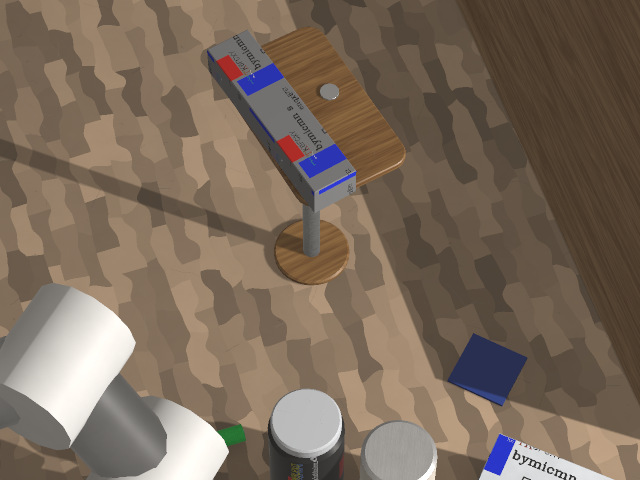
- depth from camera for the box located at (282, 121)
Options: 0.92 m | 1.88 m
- 1.88 m
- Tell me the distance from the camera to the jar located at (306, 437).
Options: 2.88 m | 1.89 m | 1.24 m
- 1.89 m
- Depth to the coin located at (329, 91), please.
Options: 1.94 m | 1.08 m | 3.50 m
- 1.94 m
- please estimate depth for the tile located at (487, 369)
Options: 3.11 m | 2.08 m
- 2.08 m
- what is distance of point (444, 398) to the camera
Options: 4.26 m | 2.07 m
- 2.07 m
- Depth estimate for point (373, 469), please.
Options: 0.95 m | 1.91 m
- 1.91 m
